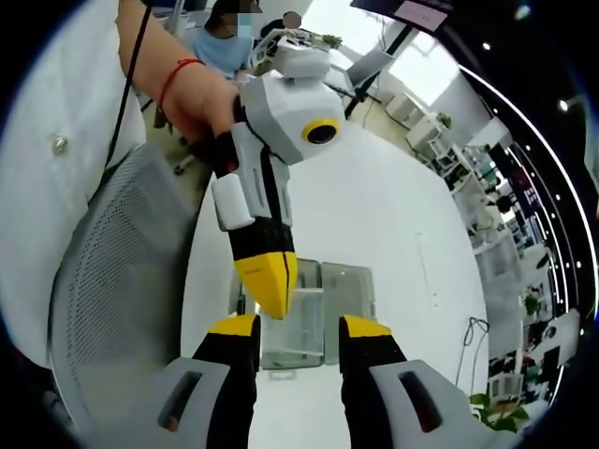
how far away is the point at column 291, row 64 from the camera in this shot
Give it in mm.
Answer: Looks like 98 mm.
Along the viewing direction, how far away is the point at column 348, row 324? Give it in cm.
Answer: 9.4 cm from the camera.
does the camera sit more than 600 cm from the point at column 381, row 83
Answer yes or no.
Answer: no
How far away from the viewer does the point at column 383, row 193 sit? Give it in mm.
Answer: Somewhere near 558 mm.
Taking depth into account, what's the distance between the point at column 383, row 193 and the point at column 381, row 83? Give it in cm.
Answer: It's about 486.5 cm.
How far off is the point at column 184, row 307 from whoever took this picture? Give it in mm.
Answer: Its depth is about 231 mm.
